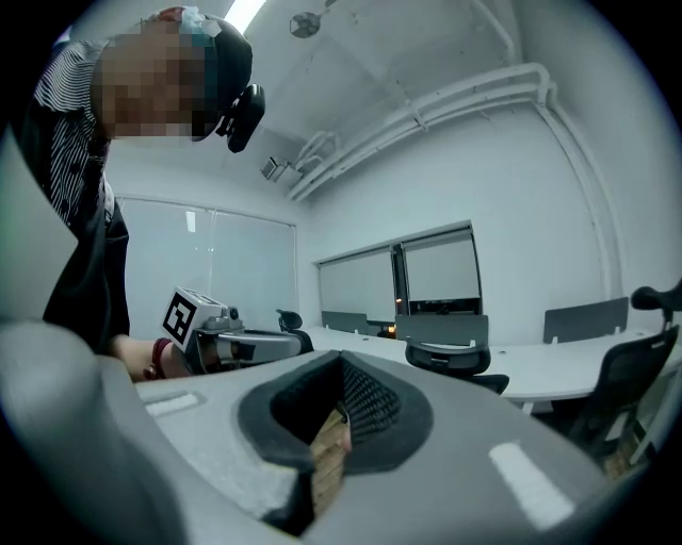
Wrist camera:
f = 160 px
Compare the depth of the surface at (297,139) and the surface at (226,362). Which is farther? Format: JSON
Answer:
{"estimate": "surface at (297,139)"}
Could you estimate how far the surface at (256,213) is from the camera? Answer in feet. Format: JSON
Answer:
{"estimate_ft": 6.7}
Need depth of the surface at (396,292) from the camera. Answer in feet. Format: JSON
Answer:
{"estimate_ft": 5.8}
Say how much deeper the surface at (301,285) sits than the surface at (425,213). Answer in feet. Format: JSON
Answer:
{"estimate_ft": 3.4}
